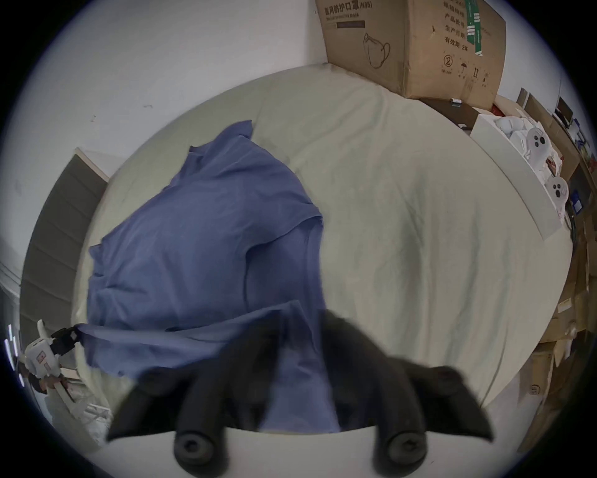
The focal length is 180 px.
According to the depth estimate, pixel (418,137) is 22.7 centimeters from the camera.
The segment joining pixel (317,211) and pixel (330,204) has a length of 1.9 centimeters.
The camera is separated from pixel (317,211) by 19.5 centimeters.
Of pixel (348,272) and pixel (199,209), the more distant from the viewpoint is pixel (199,209).
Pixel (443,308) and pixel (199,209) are 32.7 centimeters apart.
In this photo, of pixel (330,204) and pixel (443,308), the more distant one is pixel (330,204).
